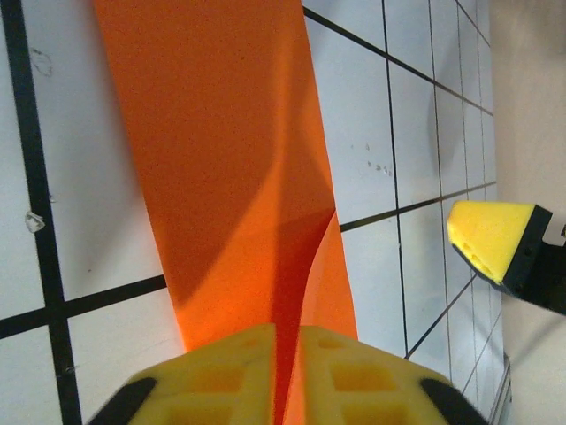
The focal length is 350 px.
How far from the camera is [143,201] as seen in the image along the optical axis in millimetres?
95

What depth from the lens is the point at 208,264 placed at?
0.357 ft

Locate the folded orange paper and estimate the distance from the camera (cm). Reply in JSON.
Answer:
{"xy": [221, 167], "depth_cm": 11.3}

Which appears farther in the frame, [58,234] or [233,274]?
[233,274]

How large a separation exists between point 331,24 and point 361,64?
1.29 inches

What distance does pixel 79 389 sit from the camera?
8.2 cm

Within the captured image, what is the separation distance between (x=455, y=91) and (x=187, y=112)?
0.334 metres

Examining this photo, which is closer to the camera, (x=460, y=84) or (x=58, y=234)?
(x=58, y=234)

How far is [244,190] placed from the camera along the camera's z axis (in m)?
0.121

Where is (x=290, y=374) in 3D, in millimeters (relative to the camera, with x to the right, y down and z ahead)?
(4, 64, 138)

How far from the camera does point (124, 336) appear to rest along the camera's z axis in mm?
90

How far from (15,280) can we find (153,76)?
0.060 meters

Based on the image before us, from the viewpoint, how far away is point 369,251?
0.647 feet

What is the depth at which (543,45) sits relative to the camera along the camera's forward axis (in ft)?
1.716

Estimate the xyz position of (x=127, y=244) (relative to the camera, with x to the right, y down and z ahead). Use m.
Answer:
(-0.040, 0.008, 0.091)

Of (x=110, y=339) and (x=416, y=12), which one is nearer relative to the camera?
(x=110, y=339)

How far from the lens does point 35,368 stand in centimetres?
7.5

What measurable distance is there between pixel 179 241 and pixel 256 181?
0.037 m
